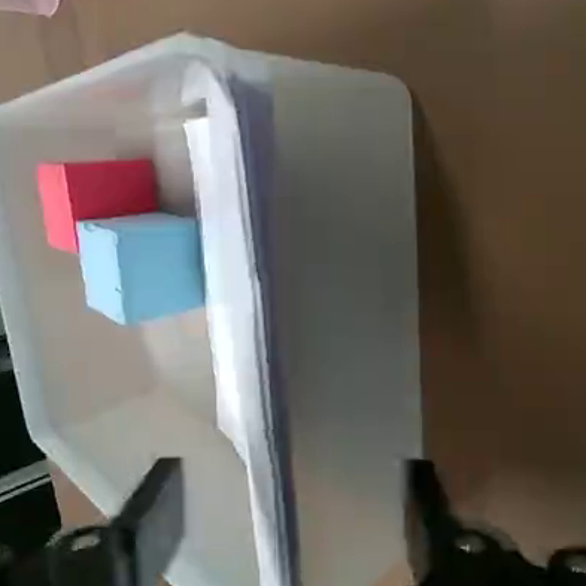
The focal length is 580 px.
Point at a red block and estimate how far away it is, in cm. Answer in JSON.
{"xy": [93, 194], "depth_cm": 39.0}
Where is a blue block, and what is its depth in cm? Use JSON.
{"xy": [145, 266], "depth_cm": 35.8}
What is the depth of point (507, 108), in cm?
20.5
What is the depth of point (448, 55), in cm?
21.9
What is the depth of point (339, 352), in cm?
22.1
